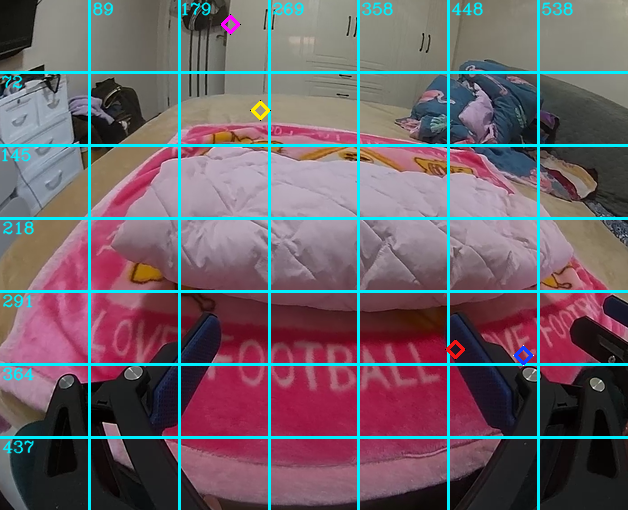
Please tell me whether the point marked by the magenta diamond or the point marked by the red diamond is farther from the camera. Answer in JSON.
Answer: {"estimate": "point marked by the magenta diamond"}
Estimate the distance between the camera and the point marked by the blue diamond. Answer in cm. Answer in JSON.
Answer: {"estimate_cm": 25.5}
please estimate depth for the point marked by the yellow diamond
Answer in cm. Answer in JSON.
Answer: {"estimate_cm": 114.8}
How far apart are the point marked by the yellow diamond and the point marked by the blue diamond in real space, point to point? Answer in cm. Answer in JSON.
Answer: {"estimate_cm": 130.8}
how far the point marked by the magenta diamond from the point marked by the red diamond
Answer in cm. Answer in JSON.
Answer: {"estimate_cm": 290.0}
